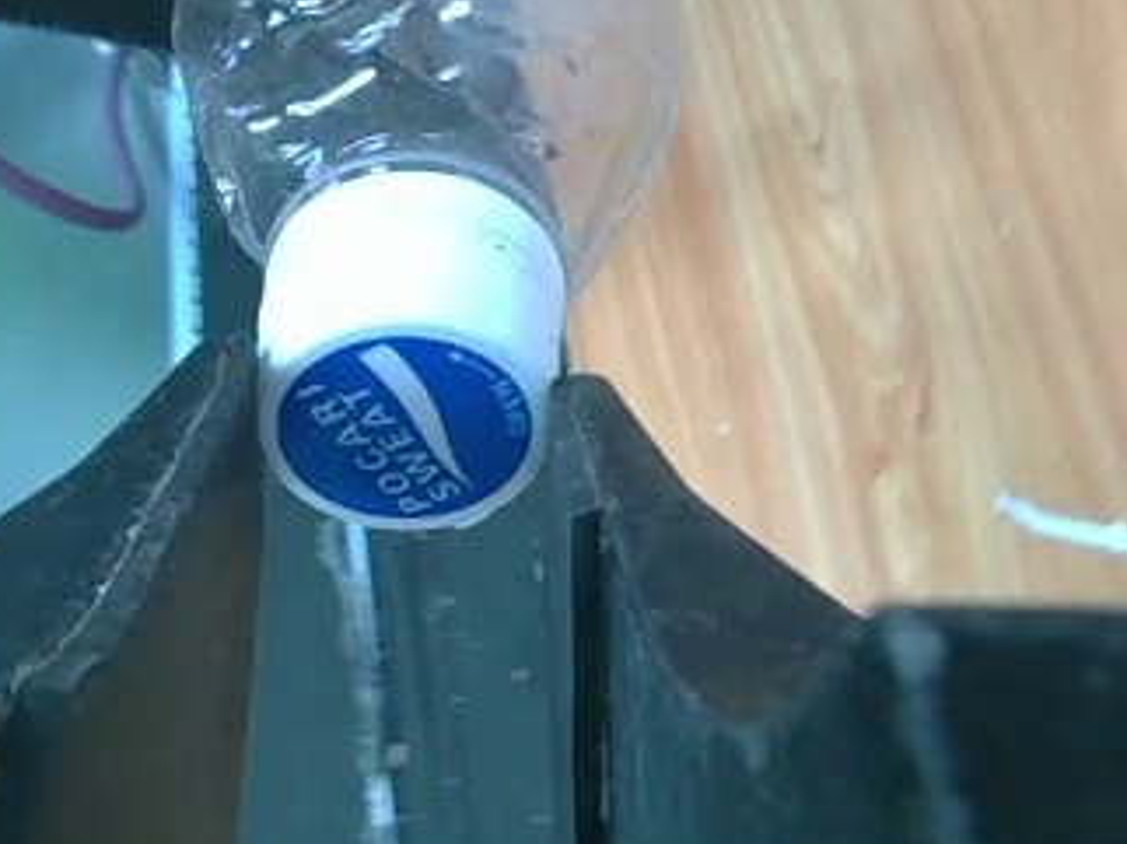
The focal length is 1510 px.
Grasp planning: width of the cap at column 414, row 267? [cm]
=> around 2.8 cm
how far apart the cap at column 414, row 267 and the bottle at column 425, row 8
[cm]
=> around 3.9 cm
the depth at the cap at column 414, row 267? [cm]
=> around 14.3 cm
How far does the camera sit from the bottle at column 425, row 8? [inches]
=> around 6.7 in
